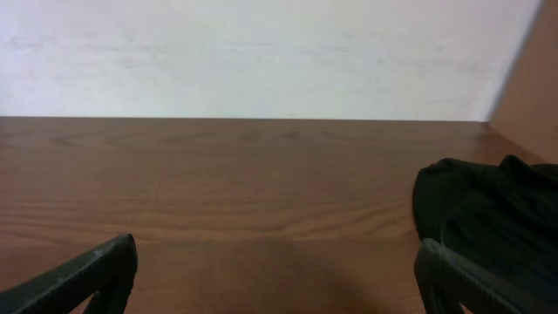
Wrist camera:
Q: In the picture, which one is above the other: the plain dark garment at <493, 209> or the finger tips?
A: the plain dark garment at <493, 209>
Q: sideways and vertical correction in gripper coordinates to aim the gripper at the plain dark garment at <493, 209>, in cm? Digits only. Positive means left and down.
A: -25.1, 12.2
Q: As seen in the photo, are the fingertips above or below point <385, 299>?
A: above
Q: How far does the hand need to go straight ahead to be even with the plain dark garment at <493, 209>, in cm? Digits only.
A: 20.1
